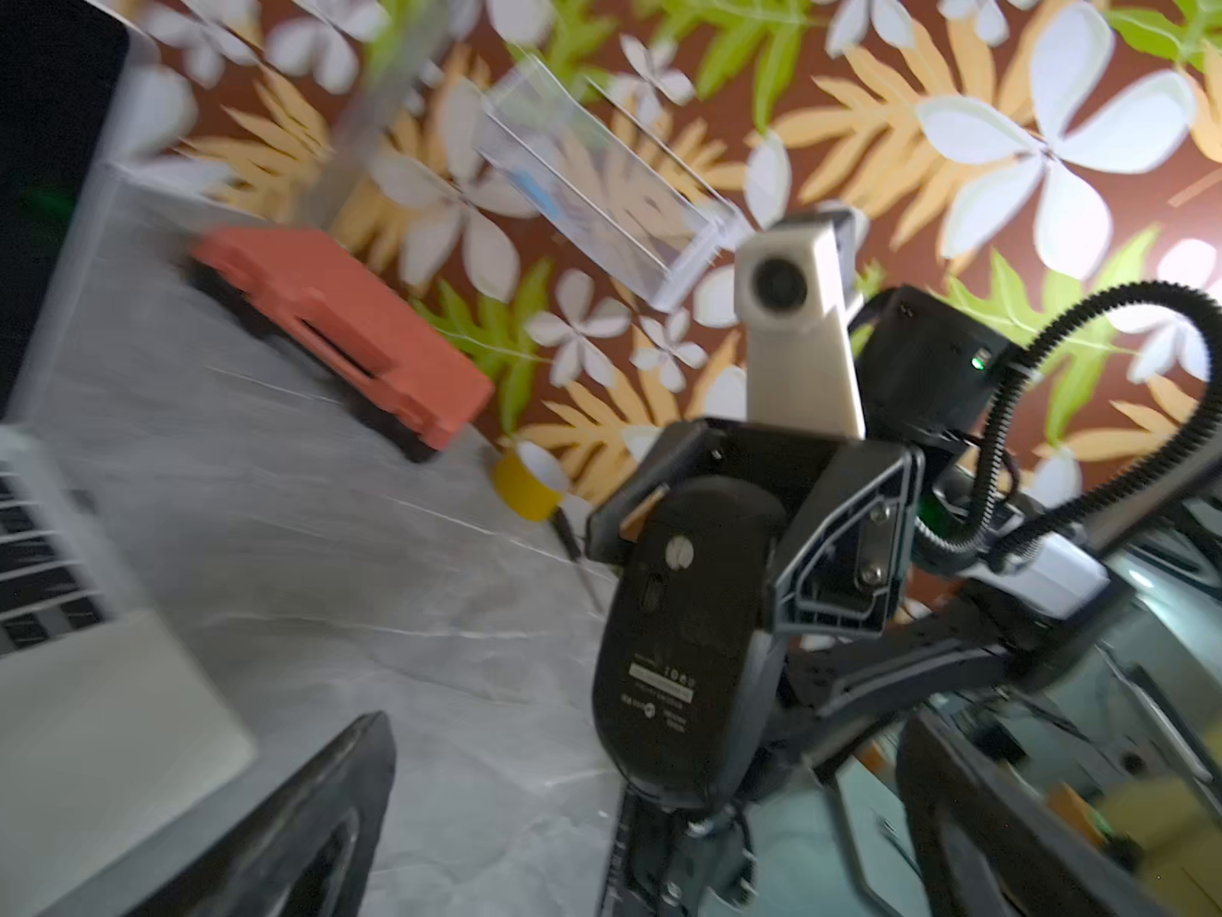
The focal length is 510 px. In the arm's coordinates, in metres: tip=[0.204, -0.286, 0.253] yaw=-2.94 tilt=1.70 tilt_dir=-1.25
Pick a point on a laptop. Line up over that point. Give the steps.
Laptop: at (75, 733)
Going straight down, the gripper lands: below the picture
Offset right in the picture ≈ -0.113 m
Offset up in the picture ≈ 0.104 m
Picture right, in the arm's axes = (cos(yaw), sin(yaw)) = (cos(-2.94), sin(-2.94)) = (-0.980, -0.200)
Picture up, in the arm's axes = (-sin(yaw), cos(yaw)) = (0.200, -0.980)
Move = offset right × picture right + offset up × picture up = -0.113 × (-0.980, -0.200) + 0.104 × (0.200, -0.980) = (0.132, -0.079) m
Goal = tip + move = (0.204, -0.286) + (0.132, -0.079) = (0.336, -0.365) m
Length of the move = √(0.132² + (-0.079)²) = 0.154 m
Lined up before the move (within 0.02 m)? 0.154 ≥ 0.02, so no
